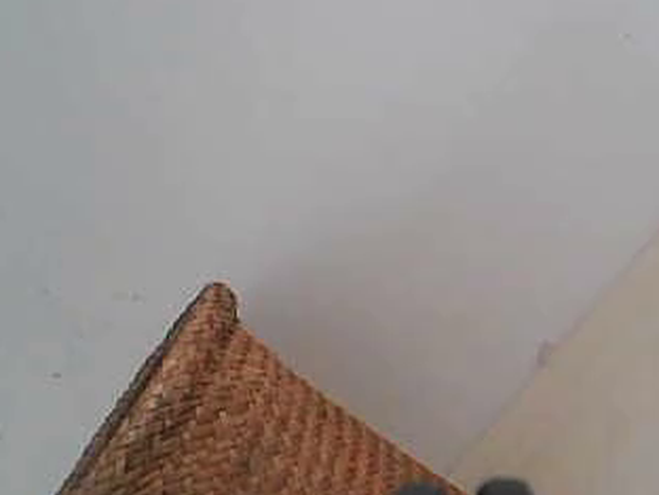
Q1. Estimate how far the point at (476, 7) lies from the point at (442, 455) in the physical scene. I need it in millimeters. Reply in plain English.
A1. The segment joining the point at (442, 455) and the point at (476, 7) has a length of 343 mm.

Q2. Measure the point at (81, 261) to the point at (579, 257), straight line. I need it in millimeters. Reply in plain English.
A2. Measured in 3D, the distance from the point at (81, 261) to the point at (579, 257) is 344 mm.

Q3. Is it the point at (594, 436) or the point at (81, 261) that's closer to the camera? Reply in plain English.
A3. From the camera's viewpoint, the closer of the point at (594, 436) and the point at (81, 261) is the point at (594, 436).

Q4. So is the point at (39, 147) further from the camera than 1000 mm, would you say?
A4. No.

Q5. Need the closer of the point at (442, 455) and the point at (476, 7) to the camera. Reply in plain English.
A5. Checking the point at (442, 455) against the point at (476, 7), the one with less depth is the point at (476, 7).

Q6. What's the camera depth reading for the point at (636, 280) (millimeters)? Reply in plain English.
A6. The estimated depth of the point at (636, 280) from the camera is 685 mm.

